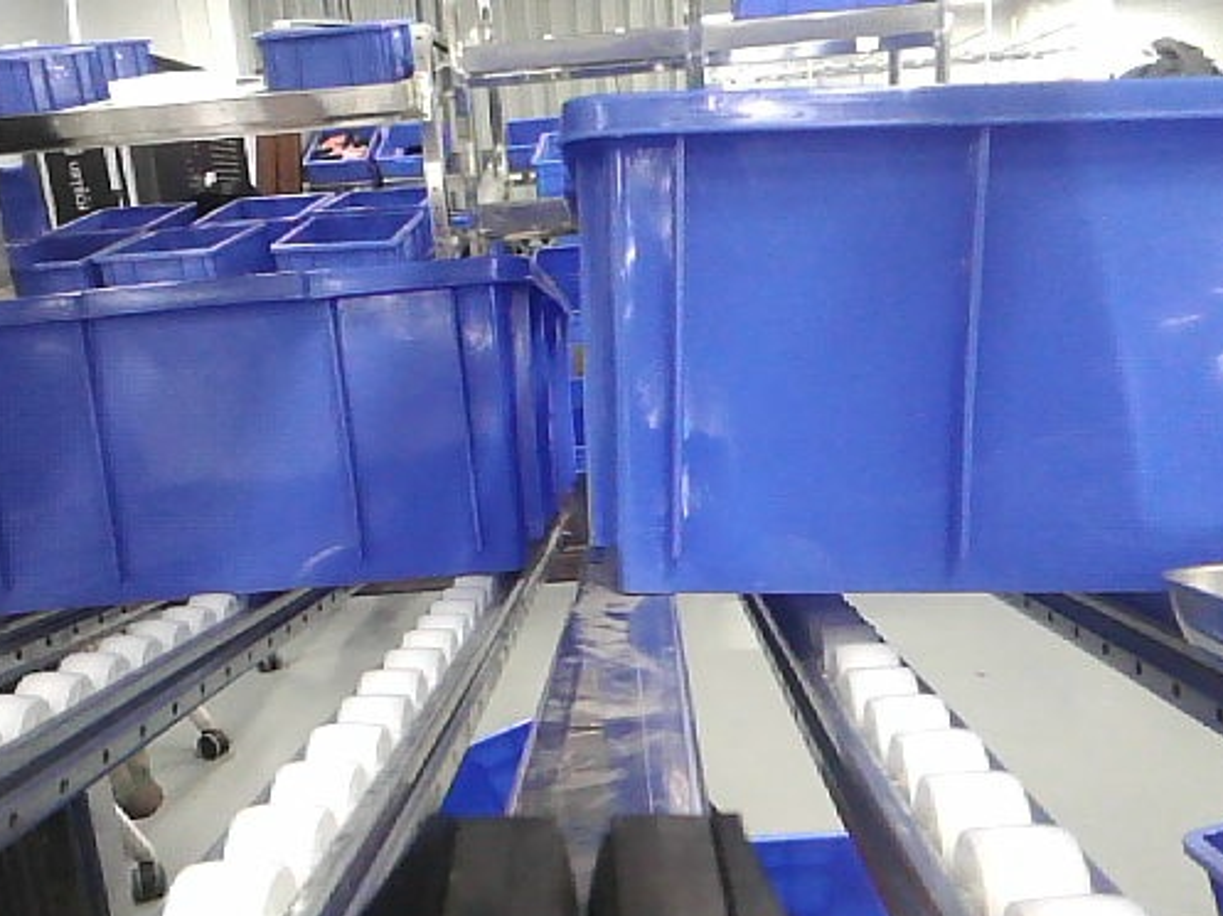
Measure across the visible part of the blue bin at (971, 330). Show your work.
Physical span ≈ 17.5 cm
Endpoints: (970, 88), (973, 590)
Apparent span = √((973 - 970)² + (590 - 88)²) = 502 px
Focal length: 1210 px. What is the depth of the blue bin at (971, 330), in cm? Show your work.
Distance from the camera = focal length · physical span / apparent span = 1210 · 17.5 / 502 = 42.2 cm
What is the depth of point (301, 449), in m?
0.650
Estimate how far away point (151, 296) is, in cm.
64.9
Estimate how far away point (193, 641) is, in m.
0.660
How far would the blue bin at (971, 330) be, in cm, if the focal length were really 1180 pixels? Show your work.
Distance from the camera = focal length · physical span / apparent span = 1180 · 17.5 / 502 = 41.1 cm
